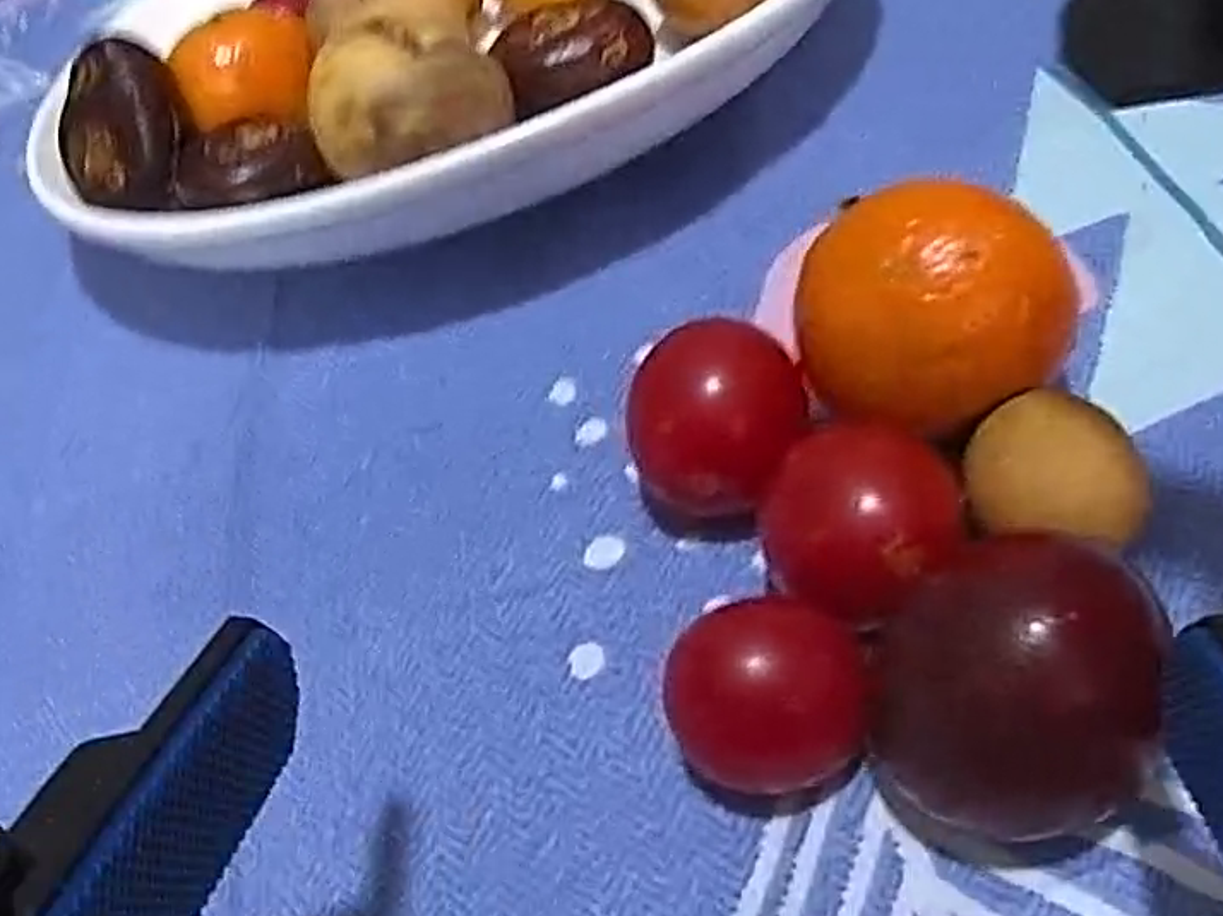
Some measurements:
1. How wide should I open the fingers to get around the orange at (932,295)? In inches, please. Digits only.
1.7
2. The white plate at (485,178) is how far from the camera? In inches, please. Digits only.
7.7
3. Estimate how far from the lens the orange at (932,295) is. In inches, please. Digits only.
5.9
